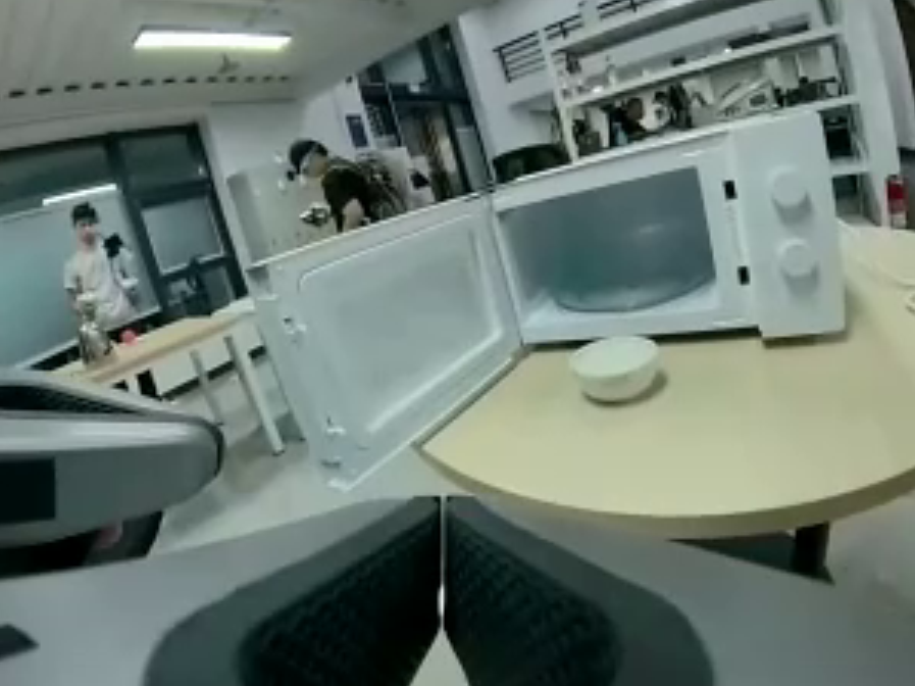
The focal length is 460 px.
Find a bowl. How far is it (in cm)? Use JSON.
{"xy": [616, 372], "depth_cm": 46.8}
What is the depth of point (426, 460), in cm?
52.1
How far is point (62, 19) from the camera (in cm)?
227.9
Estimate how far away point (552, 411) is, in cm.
51.8
